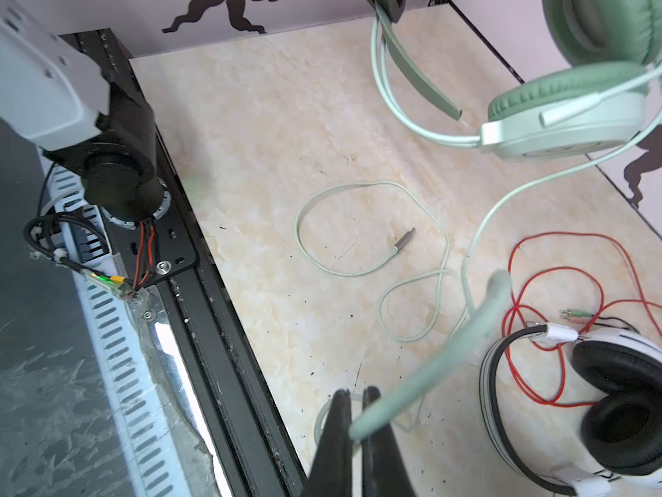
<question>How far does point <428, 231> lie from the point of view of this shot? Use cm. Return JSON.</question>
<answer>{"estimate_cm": 44}</answer>
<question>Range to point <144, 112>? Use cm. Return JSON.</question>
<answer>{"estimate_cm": 29}</answer>
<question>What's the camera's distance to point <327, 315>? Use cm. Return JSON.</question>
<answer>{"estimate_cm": 38}</answer>
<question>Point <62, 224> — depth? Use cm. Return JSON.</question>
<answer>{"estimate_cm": 38}</answer>
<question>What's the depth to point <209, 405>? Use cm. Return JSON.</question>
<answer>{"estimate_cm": 33}</answer>
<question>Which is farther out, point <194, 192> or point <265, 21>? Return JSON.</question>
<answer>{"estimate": "point <265, 21>"}</answer>
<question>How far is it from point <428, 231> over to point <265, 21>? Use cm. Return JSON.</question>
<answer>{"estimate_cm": 51}</answer>
